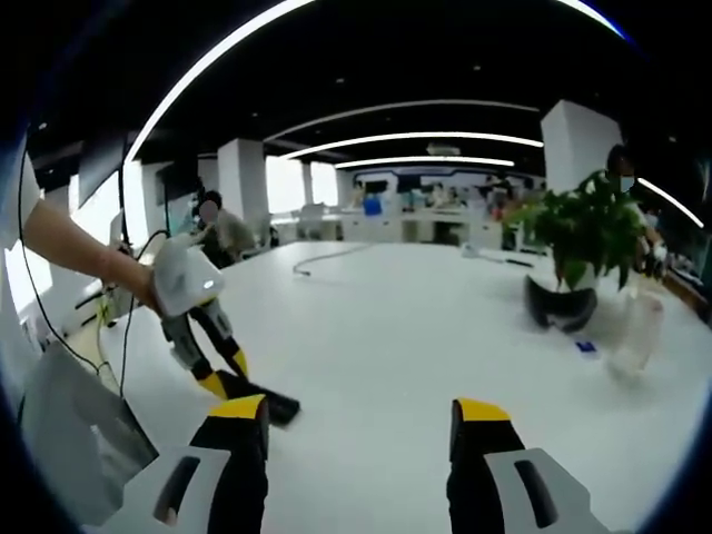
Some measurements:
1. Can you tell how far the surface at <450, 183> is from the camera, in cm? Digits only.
418.2
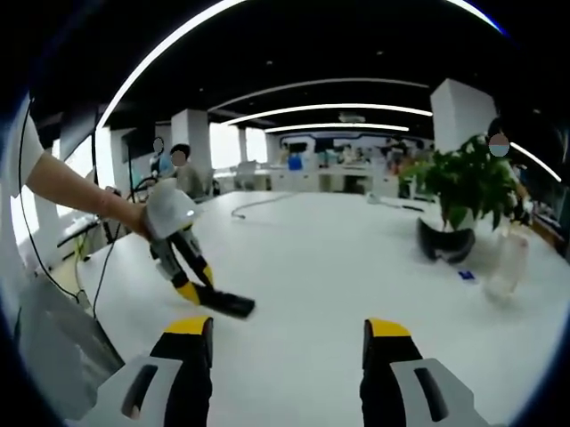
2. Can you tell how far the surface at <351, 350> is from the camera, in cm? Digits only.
19.8
